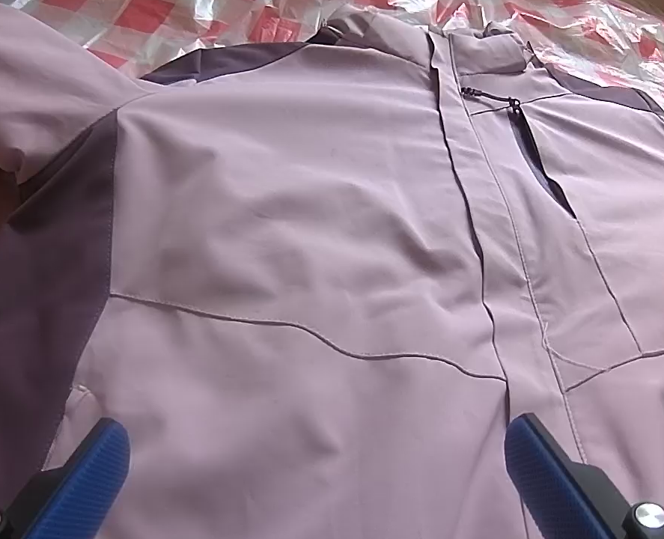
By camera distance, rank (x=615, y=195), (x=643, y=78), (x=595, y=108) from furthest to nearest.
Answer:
(x=643, y=78) → (x=595, y=108) → (x=615, y=195)

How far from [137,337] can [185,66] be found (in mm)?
300

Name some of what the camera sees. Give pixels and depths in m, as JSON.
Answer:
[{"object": "large lilac jacket", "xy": [301, 242], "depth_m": 0.225}]

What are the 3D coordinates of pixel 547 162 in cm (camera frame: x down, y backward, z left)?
(-8.4, -31.9, -16.6)

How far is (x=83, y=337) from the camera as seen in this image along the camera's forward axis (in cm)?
18.4

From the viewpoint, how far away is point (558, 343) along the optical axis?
0.201m

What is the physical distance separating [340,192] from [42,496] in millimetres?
217

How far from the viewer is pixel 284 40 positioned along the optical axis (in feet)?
1.553

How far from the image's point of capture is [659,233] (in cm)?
24.4

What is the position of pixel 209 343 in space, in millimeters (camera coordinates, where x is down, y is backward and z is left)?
(31, -185, 51)

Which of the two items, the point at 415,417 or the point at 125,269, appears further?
the point at 125,269

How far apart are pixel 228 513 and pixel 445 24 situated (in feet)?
1.953

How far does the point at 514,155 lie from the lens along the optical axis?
0.327 metres

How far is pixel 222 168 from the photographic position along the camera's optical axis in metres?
0.242

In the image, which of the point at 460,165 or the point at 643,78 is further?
the point at 643,78

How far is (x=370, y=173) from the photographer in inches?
11.25

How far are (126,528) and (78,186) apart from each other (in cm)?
18.3

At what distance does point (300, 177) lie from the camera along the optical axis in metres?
0.259
